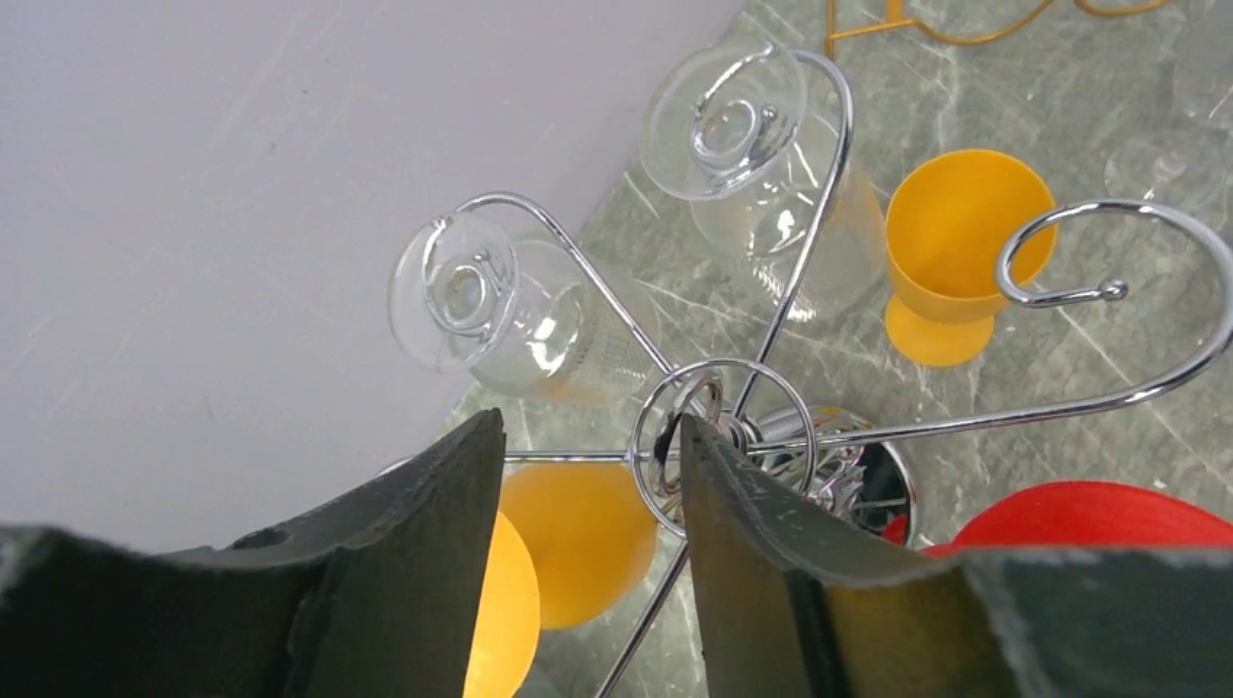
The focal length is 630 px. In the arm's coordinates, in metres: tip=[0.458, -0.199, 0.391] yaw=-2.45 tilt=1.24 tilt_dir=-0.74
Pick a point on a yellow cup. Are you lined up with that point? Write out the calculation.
Yellow cup: pixel (969, 197)
Where the gripper would land if lowered vertically: (790, 522)
Error right in the picture ≈ 0.131 m
Error up in the picture ≈ 0.171 m
Picture right, in the arm's axes = (cos(yaw), sin(yaw)) = (cos(-2.45), sin(-2.45)) = (-0.770, -0.638)
Picture up, in the arm's axes = (-sin(yaw), cos(yaw)) = (0.638, -0.770)
Move = error right × picture right + error up × picture up = 0.131 × (-0.770, -0.638) + 0.171 × (0.638, -0.770) = (0.008, -0.215) m
Goal = tip + move = (0.458, -0.199) + (0.008, -0.215) = (0.466, -0.414) m
Distance to move = √(0.008² + (-0.215)²) = 0.215 m
Lined up (within 0.02 m)? 0.215 ≥ 0.02, so no
